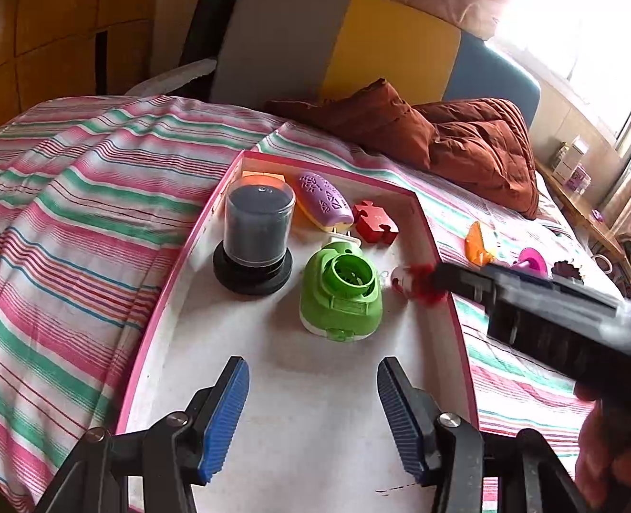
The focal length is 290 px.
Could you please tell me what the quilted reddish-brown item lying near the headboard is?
It looks like a puffy jacket.
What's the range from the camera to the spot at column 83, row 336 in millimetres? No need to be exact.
Its depth is about 141 millimeters.
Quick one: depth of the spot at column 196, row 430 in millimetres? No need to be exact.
67 millimeters.
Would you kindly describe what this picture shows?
A black gripper with blue pads reaches over a shallow, pink-edged white box holding several small colourful objects on a striped bedspread, while a hand holds a black device at the right.
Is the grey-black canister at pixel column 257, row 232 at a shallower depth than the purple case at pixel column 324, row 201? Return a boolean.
true
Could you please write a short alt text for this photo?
A gripper above a box of small objects on a striped bed.
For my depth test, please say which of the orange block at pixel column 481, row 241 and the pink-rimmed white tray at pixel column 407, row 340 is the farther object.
The farther one is the orange block.
